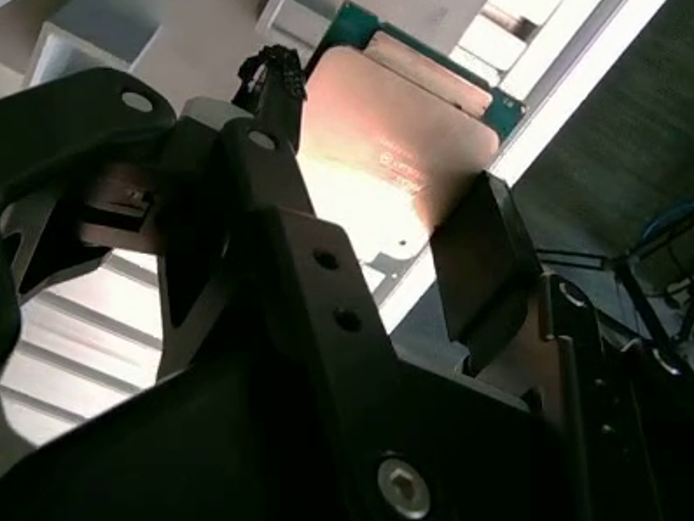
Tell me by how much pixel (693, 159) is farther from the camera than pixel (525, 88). 947 mm
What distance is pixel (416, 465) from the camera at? 70 mm
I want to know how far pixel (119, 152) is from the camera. 101 mm
